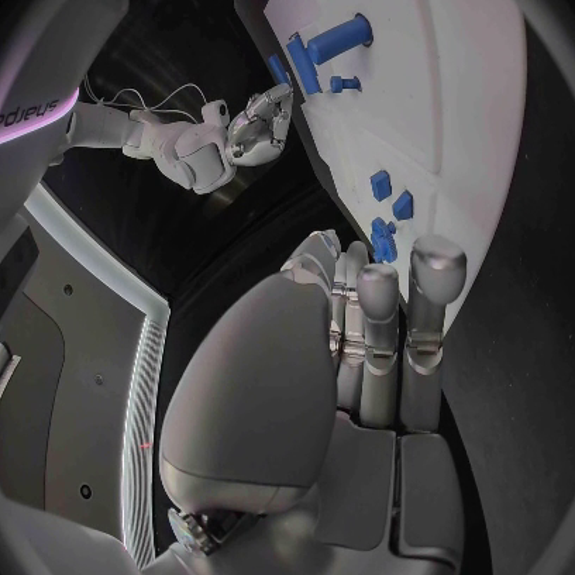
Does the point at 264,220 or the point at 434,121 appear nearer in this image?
the point at 434,121

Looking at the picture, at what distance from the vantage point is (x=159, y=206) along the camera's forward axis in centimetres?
88.1

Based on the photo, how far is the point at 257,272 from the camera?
0.769m

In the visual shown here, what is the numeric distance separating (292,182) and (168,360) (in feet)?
3.603

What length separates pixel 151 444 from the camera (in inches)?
31.46

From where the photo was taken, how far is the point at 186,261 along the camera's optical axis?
1.139 metres

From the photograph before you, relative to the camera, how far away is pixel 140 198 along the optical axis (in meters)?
0.842

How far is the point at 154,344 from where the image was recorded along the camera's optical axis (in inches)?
44.67

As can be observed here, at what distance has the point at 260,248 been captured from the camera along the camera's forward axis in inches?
32.12

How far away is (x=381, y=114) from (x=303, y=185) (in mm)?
703

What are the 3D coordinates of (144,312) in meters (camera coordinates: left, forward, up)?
(1.068, 1.194, -0.134)

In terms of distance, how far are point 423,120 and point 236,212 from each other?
0.903 metres

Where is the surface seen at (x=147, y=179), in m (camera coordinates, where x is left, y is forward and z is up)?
(0.715, 0.773, 0.448)

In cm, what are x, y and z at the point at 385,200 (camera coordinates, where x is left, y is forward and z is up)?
(-11.2, 19.6, 8.2)

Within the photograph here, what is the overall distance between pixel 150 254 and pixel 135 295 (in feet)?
1.021

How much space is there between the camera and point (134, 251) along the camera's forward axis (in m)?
1.126

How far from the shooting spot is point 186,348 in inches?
36.64

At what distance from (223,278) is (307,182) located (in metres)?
0.536

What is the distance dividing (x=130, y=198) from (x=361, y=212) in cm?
119.0

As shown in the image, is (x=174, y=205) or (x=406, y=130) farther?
(x=174, y=205)

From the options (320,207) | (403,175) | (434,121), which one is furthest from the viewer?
(320,207)

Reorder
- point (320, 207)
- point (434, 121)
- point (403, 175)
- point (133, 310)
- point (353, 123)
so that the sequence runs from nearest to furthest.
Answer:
point (434, 121) → point (403, 175) → point (353, 123) → point (320, 207) → point (133, 310)
